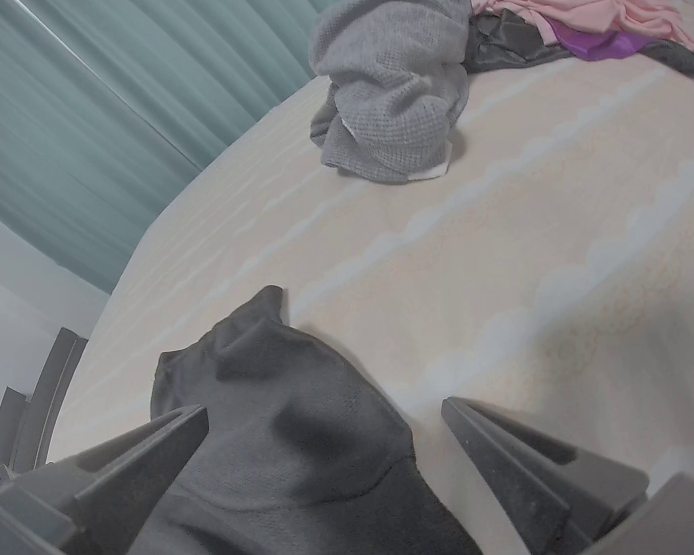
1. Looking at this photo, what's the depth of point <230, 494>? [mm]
The camera is 90 mm from point <230, 494>.
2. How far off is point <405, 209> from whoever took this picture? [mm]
Maybe 157 mm.
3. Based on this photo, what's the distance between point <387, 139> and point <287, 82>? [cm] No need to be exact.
Looks like 134 cm.
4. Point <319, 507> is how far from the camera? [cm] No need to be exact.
Its depth is about 7 cm.
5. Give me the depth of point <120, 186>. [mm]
Point <120, 186> sits about 1234 mm away.
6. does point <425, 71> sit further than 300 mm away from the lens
no
